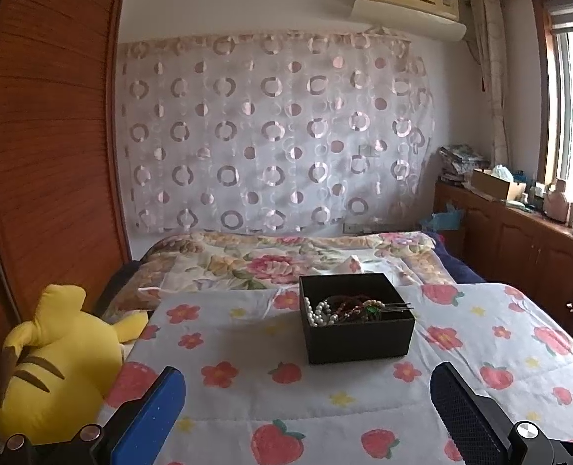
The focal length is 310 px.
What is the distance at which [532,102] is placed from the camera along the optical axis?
1475 millimetres

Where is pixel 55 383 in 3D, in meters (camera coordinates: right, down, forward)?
(-0.433, 0.249, 0.390)

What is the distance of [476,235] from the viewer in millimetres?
1744

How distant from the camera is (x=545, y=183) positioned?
147.6 centimetres

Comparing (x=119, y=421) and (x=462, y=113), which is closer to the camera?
(x=119, y=421)

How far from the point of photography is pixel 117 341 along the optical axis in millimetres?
599

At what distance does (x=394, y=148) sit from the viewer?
2110 millimetres

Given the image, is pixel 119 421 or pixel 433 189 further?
pixel 433 189

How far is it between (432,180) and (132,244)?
238.3 centimetres

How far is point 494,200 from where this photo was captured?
1.567m

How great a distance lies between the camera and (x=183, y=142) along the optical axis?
2.008 metres

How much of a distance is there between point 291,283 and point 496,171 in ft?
5.009

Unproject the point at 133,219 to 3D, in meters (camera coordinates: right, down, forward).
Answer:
(-1.159, -0.135, 2.123)

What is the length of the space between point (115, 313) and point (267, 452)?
801 millimetres

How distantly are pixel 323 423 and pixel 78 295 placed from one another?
0.560 m

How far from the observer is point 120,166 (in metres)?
1.996

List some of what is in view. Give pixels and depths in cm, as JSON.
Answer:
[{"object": "black box", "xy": [356, 329], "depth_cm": 31.9}, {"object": "curtained wall", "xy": [270, 132], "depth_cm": 204.4}, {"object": "bed", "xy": [334, 420], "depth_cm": 25.3}]

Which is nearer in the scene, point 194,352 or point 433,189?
point 194,352
